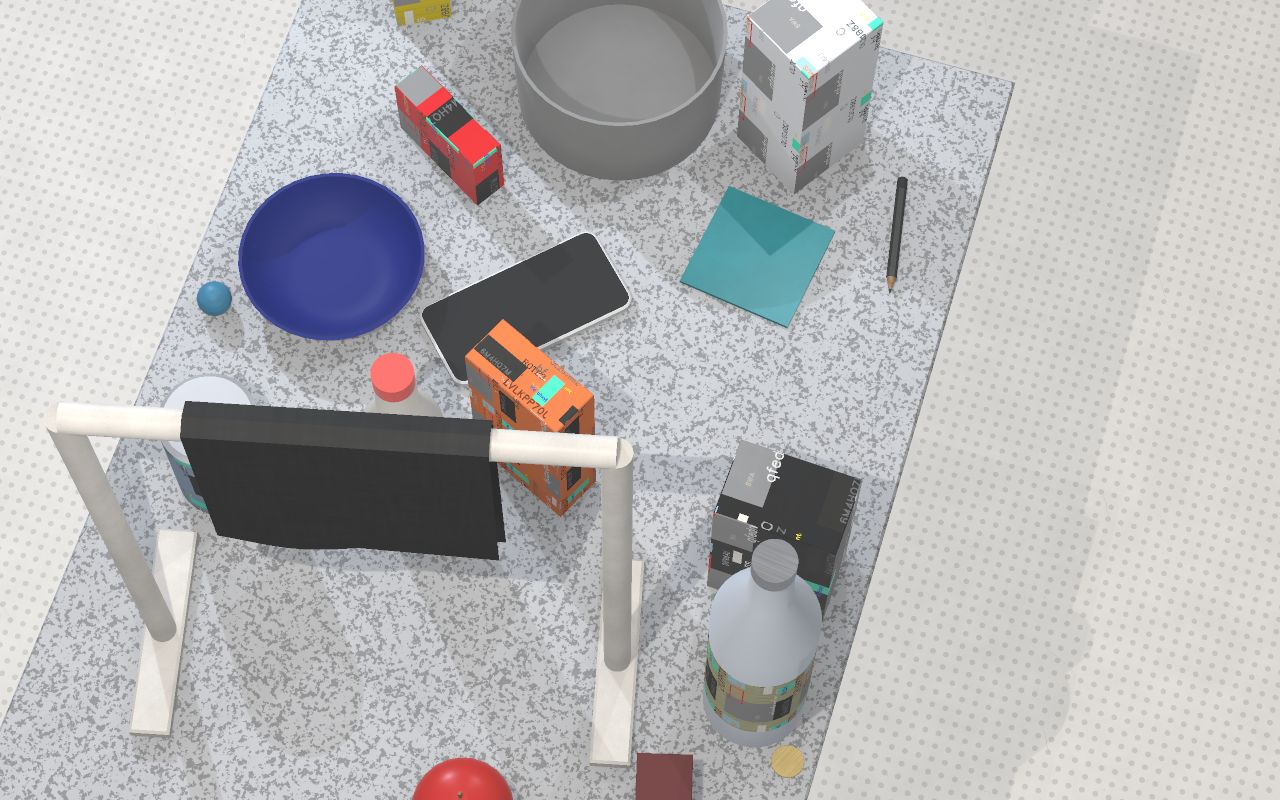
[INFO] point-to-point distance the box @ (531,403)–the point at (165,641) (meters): 0.34
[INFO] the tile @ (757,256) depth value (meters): 2.17
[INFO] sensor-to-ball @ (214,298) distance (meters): 2.13
